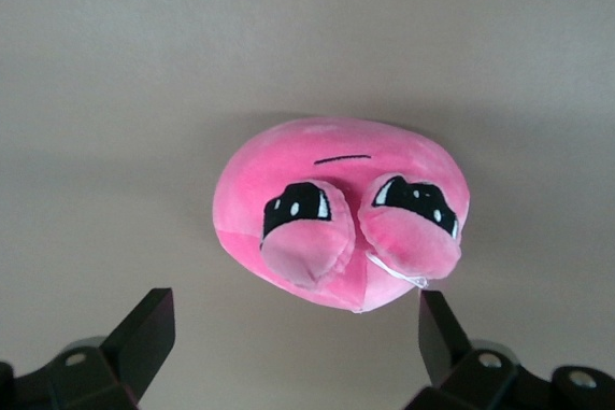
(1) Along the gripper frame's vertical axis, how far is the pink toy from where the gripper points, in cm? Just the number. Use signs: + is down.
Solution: -2.8
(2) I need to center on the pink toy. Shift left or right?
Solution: right
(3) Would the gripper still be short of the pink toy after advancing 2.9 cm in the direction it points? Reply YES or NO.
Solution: YES
